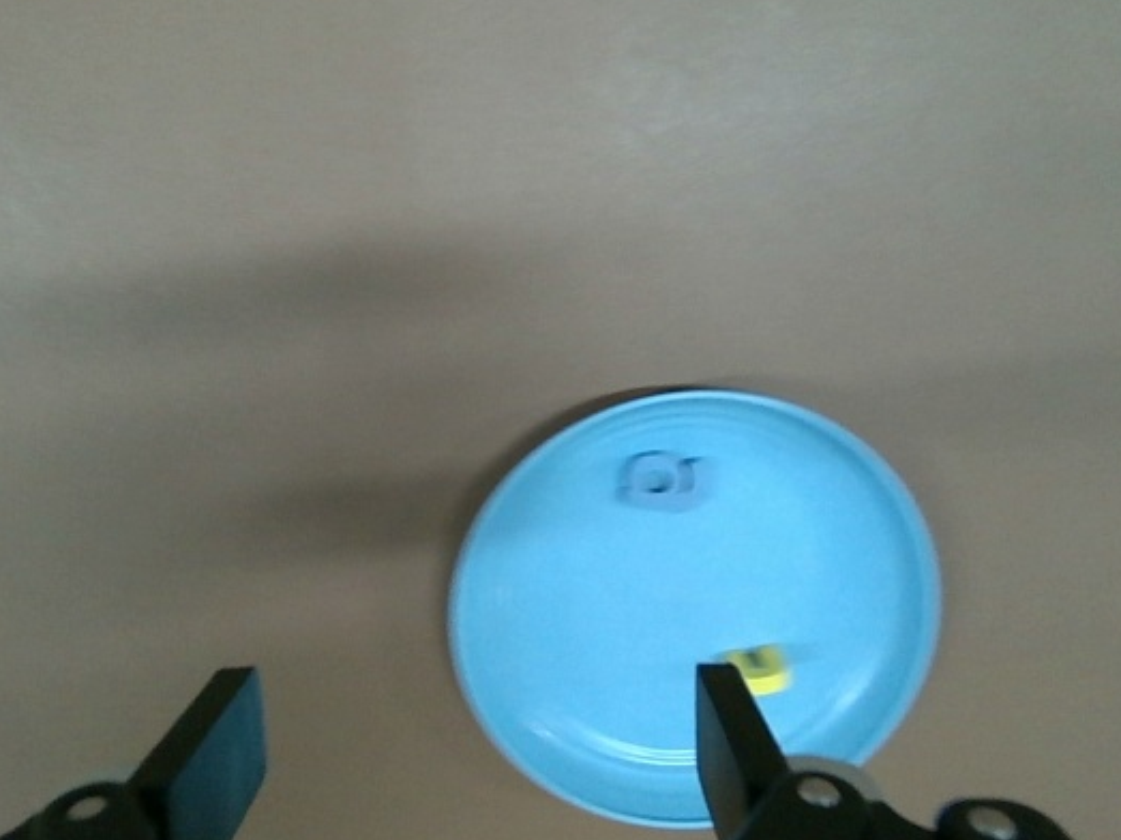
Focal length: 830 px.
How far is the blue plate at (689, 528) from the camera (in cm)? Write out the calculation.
Physical span ≈ 19.8 cm
Edges: (466, 693), (917, 510)
Apparent span = √((917 − 466)² + (693 − 510)²) = 487 px
Distance from the camera = focal length × physical span / apparent span = 830 × 19.8 / 487 = 33.7 cm
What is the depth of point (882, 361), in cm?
34.0
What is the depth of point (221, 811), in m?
0.131
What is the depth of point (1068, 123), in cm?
31.8
